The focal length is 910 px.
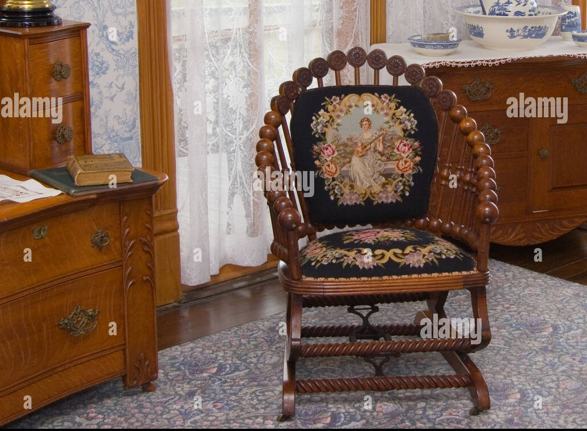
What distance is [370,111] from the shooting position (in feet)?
10.9

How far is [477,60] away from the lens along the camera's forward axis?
13.7 ft

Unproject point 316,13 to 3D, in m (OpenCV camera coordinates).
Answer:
(0.11, -0.98, 4.37)

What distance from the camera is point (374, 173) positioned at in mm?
3334

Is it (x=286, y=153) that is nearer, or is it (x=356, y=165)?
(x=356, y=165)

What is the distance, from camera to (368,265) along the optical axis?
300cm

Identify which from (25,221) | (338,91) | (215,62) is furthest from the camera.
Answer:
(215,62)

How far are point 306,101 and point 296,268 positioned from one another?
676 mm

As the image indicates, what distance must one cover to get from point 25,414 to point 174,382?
0.63 m

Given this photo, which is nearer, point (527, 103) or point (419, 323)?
point (419, 323)

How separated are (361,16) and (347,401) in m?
2.09

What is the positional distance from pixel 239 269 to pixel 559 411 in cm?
177

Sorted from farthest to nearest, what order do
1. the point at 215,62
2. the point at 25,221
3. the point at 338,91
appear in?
1. the point at 215,62
2. the point at 338,91
3. the point at 25,221

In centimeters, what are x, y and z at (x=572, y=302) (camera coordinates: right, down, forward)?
(124, 39, 406)

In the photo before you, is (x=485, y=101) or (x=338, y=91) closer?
(x=338, y=91)

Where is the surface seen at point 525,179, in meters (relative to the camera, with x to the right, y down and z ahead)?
(1.15, -0.18, 4.50)

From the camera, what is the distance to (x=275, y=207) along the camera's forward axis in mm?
2945

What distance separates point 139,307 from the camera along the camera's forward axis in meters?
3.12

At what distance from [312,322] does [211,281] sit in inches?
25.4

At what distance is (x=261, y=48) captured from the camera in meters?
4.09

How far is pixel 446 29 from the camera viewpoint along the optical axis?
4.78 metres

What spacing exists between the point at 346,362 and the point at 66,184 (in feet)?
4.33

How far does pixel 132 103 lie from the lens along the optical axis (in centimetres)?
375
